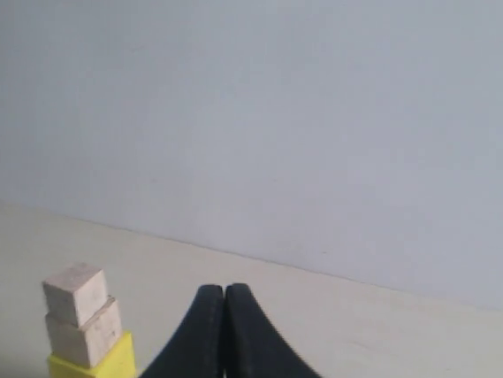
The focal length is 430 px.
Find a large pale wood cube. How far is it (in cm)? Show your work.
Pixel: (75, 292)
Edges: (65, 270), (89, 319)
Apparent span = sqrt((89 - 65)^2 + (319 - 270)^2) = 55 px
Actual span: about 5.1 cm
Distance from the camera = focal length * actual span / apparent span = 430 * 5.1 / 55 = 39.9 cm
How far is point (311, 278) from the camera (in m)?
0.743
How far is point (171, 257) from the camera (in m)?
0.808
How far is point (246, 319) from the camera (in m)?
0.094
